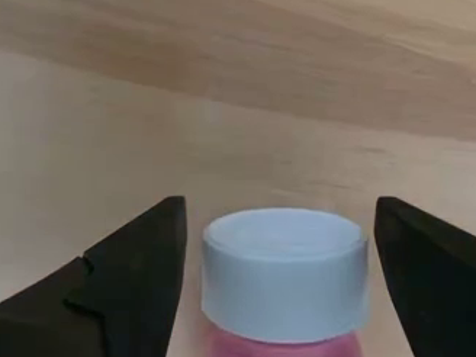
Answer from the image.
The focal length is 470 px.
In camera coordinates, the white-capped pink bottle near <285, 290> has a depth of 0.094 m.
To aim the arm at the white-capped pink bottle near <285, 290>, jog it 0.002 m left and 0.007 m down.
